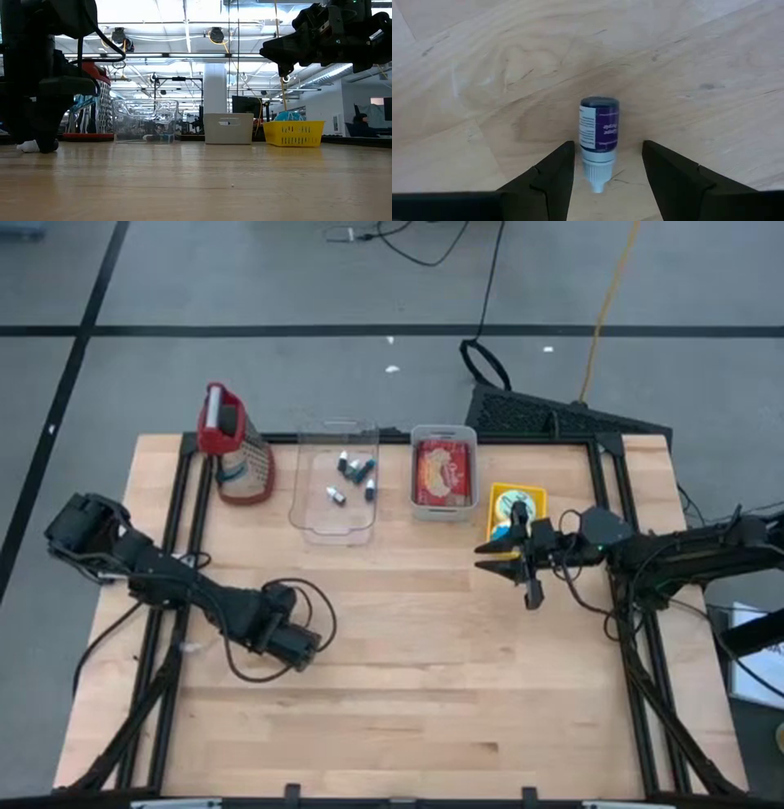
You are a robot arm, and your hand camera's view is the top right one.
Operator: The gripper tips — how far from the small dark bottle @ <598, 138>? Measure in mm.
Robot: 15
